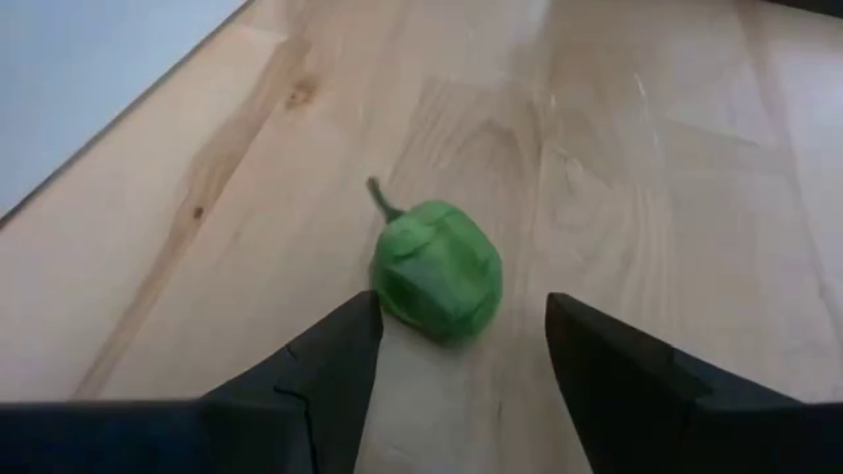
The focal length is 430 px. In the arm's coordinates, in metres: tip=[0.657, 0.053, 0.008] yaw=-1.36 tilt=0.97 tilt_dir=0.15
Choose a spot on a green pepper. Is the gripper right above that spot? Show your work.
Green pepper: pixel (437, 269)
Where the gripper would land: (465, 313)
Error right in the image ≈ -0.008 m
Error up in the image ≈ 0.008 m
Image right, in the arm's axes = (cos(yaw), sin(yaw)) = (cos(-1.36), sin(-1.36)) = (0.209, -0.978)
Image up, in the arm's axes = (-sin(yaw), cos(yaw)) = (0.978, 0.209)
Move = error right × image right + error up × image up = -0.008 × (0.209, -0.978) + 0.008 × (0.978, 0.209) = (0.006, 0.009) m
Target = tip + move = (0.657, 0.053) + (0.006, 0.009) = (0.663, 0.062) m
Length of the move = √(0.006² + 0.009²) = 0.011 m
Lined up (within 0.02 m)? 0.011 < 0.02, so yes
